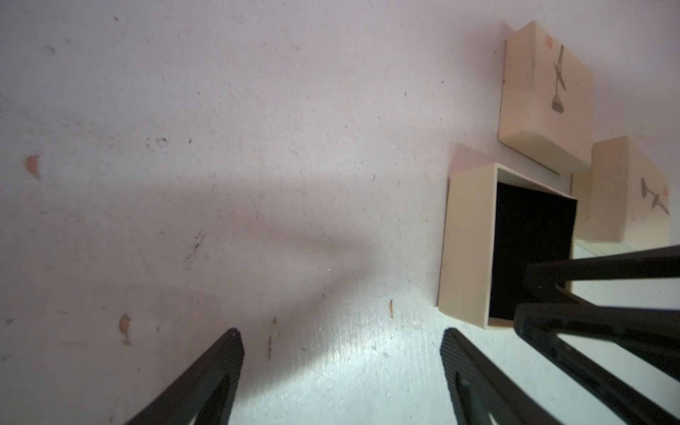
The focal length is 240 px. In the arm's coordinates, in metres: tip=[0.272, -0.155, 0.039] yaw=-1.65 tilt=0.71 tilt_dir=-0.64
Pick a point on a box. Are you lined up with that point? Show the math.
Box: pixel (546, 101)
Spot straight below the gripper: (317, 321)
Offset right in the picture ~ 0.172 m
Offset up in the picture ~ 0.137 m
Picture right, in the arm's axes = (cos(yaw), sin(yaw)) = (cos(-1.65), sin(-1.65)) = (-0.079, -0.997)
Picture up, in the arm's axes = (-sin(yaw), cos(yaw)) = (0.997, -0.079)
Move = offset right * picture right + offset up * picture up = 0.172 * (-0.079, -0.997) + 0.137 * (0.997, -0.079) = (0.123, -0.182) m
Goal = tip + move = (0.272, -0.155) + (0.123, -0.182) = (0.395, -0.337) m
Distance to move = sqrt(0.123**2 + (-0.182)**2) = 0.220 m
Lined up (within 0.02 m)? 0.220 >= 0.02, so no
